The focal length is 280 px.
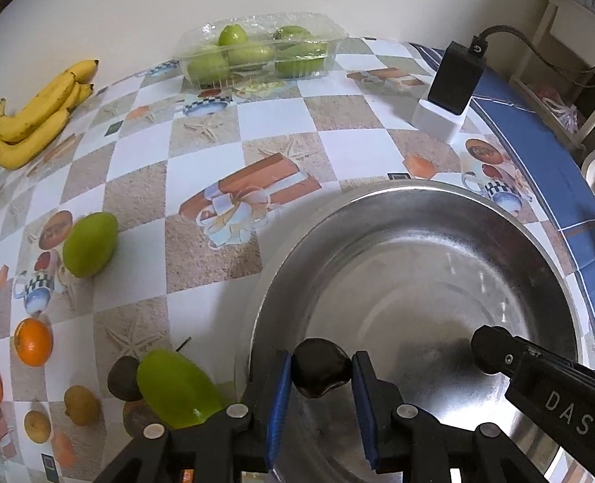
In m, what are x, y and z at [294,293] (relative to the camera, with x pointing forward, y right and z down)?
(0.151, -0.002, 0.028)

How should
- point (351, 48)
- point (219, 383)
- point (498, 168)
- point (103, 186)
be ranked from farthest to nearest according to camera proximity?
point (351, 48) > point (498, 168) > point (103, 186) > point (219, 383)

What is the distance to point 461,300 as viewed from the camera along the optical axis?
0.538 ft

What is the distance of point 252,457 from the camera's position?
0.059m

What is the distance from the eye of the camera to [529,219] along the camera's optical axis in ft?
0.663

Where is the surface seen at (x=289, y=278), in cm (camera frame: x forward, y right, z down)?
(14.6, -0.4, 1.9)

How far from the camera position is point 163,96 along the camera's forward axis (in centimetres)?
27.9

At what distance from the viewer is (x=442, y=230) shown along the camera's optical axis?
18.1 cm

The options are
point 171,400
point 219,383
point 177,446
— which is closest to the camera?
point 177,446

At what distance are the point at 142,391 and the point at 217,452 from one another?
8.8cm

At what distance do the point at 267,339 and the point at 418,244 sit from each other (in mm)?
121

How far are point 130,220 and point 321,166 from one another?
0.158 m

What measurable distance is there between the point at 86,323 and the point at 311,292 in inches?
6.54

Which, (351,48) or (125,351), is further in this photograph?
(351,48)

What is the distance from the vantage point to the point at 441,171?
221 millimetres

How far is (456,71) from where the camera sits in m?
0.185

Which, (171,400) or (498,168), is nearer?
(171,400)

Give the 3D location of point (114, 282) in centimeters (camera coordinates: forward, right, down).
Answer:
(17.0, -13.4, 2.4)

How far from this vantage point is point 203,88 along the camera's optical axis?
0.917 feet

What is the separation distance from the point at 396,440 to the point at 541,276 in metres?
0.180

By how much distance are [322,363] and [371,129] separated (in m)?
0.213

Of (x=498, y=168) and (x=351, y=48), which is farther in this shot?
(x=351, y=48)

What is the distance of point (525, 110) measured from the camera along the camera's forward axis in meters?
0.320
